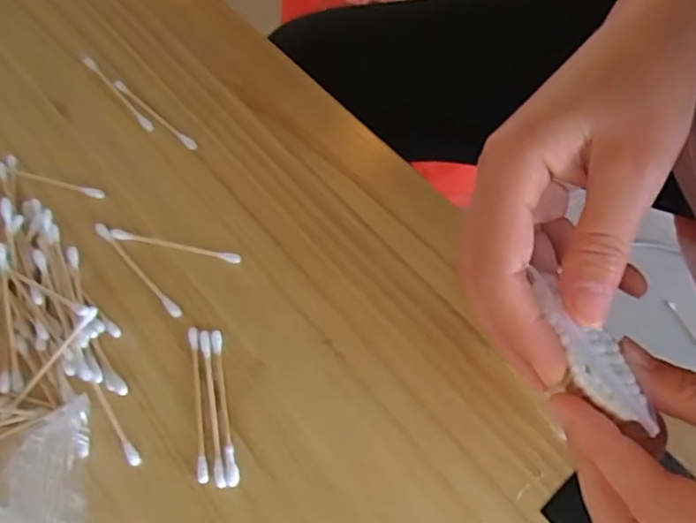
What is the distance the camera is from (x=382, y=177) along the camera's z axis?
0.32 m

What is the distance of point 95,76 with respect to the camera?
1.186ft

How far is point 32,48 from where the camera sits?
1.221 ft

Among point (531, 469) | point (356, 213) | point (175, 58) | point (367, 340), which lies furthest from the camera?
point (175, 58)

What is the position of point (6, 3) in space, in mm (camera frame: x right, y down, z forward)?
(-229, -173, 392)

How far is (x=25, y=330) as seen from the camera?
29.3 cm

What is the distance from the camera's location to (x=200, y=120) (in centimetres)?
34.0

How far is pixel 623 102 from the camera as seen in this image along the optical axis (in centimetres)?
19.7

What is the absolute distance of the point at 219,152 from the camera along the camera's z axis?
33.2cm

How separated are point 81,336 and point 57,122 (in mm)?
147

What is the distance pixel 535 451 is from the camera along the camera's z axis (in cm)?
26.2

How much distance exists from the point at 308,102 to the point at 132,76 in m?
0.11

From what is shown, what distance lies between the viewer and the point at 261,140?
332mm

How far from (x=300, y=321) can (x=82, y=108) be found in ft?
0.64

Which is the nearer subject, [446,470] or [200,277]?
[446,470]

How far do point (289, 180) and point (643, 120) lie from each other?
184 mm

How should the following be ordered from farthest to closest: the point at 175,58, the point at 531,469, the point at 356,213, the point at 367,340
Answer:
1. the point at 175,58
2. the point at 356,213
3. the point at 367,340
4. the point at 531,469

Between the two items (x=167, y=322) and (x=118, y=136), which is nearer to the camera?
(x=167, y=322)

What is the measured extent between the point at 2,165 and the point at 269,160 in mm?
153

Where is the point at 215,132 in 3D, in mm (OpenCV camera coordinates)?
(-76, -74, 336)

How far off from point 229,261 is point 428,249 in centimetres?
10.4

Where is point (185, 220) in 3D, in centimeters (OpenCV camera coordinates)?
(-8.8, -2.2, 31.9)

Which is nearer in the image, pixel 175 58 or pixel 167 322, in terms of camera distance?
pixel 167 322
